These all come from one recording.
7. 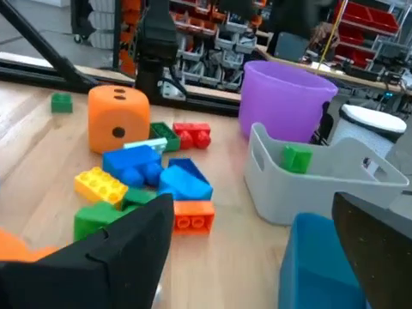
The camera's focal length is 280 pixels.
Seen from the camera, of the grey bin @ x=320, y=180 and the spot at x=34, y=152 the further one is the spot at x=34, y=152.
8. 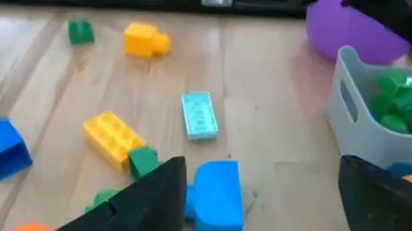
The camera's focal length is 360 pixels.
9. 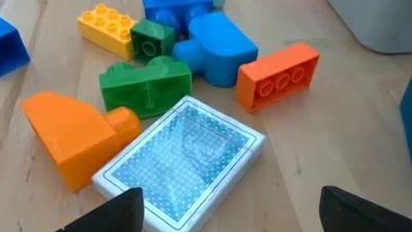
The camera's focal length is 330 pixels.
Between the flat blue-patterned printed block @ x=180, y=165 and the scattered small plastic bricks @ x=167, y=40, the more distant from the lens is the scattered small plastic bricks.
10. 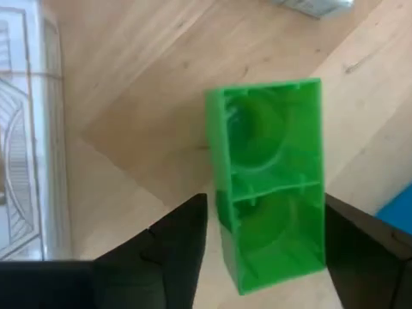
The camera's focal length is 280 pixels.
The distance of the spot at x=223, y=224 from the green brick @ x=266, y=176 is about 2.4 cm.
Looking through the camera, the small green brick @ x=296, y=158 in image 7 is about 39.4 cm away.
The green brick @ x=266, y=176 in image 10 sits 9.7 cm from the camera.
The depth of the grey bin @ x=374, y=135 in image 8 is 29.1 cm.
